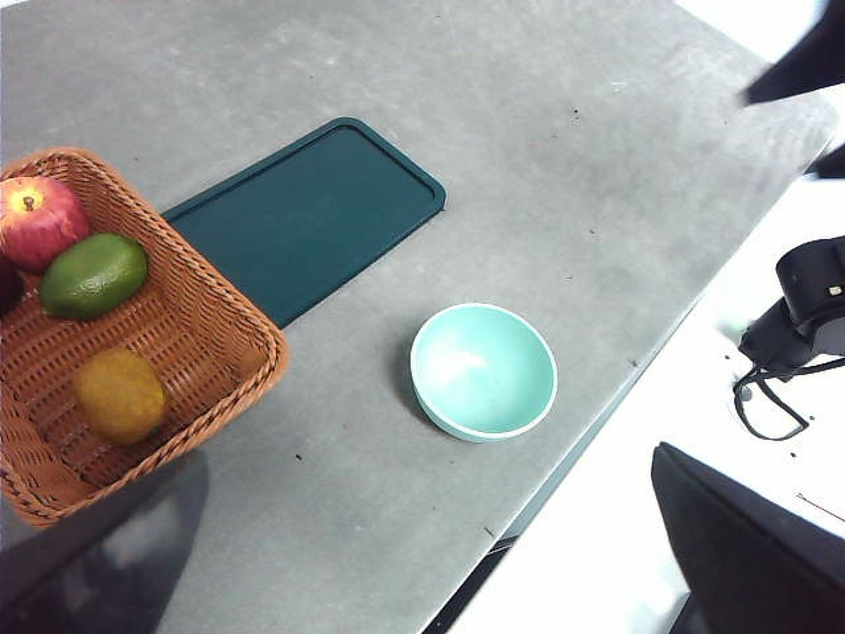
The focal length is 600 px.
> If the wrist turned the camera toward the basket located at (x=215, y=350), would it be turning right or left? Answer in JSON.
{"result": "left"}
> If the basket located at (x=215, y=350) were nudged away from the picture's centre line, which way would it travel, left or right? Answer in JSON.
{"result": "left"}
